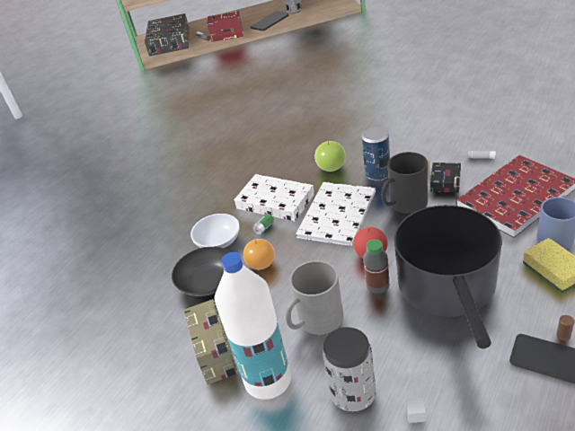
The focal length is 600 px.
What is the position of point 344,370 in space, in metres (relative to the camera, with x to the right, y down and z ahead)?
(0.091, 0.246, 0.946)

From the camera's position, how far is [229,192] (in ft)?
5.114

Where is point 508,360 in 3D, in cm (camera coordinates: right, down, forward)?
(39.0, 25.6, 105.1)

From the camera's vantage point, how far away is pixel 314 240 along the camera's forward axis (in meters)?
1.367

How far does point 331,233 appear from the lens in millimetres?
1359

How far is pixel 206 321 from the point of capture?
1121 millimetres

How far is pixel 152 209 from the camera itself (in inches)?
61.24

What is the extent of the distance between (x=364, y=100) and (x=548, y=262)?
83.0cm

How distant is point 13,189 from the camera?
173.9 cm

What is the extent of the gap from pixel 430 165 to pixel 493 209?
242 mm

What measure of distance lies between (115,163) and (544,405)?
1296 millimetres

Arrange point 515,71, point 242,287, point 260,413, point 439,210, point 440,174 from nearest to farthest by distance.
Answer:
point 242,287
point 260,413
point 439,210
point 440,174
point 515,71

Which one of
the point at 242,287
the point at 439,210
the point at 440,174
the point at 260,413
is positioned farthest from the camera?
the point at 440,174

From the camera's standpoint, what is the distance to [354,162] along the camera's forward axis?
157.4cm

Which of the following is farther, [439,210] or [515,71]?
[515,71]

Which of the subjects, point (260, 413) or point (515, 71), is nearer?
point (260, 413)

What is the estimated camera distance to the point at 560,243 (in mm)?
1216

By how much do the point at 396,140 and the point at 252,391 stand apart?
2.754ft

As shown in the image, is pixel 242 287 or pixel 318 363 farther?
pixel 318 363

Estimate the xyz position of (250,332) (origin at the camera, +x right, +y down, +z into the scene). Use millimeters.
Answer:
(-59, 187, 949)

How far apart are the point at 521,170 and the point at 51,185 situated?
1.272 meters

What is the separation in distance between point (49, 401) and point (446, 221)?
863mm

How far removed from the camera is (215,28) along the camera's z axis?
2.254 meters
